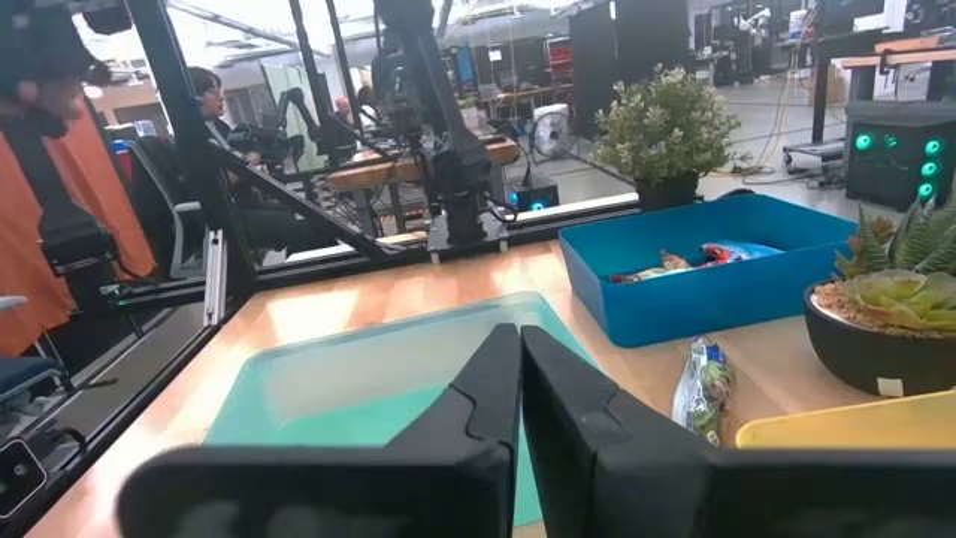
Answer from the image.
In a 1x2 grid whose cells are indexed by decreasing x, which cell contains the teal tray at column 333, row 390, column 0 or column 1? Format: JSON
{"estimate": "column 1"}
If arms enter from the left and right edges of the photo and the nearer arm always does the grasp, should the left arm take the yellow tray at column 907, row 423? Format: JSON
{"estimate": "no"}
